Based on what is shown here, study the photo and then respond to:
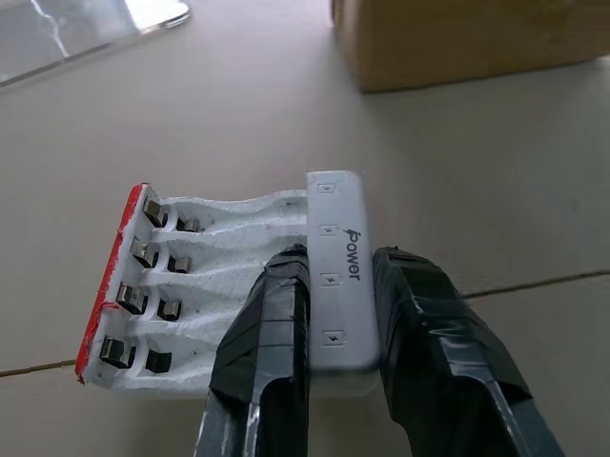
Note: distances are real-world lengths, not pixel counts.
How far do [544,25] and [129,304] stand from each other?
0.207 metres

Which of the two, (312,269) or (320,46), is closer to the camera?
(312,269)

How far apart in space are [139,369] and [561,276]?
132 millimetres

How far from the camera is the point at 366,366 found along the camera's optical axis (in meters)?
0.078

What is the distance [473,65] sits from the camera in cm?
18.5

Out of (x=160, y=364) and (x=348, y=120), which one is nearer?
(x=160, y=364)

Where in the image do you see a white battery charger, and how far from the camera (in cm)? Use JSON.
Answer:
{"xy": [228, 285], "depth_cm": 10.7}

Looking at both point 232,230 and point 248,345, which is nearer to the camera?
point 248,345

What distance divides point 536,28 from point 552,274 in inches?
4.77

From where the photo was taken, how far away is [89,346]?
101 mm

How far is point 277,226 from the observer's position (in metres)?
0.115

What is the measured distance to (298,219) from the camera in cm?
11.8

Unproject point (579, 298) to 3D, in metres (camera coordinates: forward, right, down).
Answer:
(0.116, 0.088, 0.022)

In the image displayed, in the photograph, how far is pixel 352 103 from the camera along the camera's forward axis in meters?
0.195

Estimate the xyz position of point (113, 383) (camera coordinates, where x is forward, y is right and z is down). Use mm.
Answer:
(100, -50, 42)

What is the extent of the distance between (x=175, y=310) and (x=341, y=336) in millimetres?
52

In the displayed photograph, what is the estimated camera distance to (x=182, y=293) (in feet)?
0.357

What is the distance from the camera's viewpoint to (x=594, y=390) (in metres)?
0.100
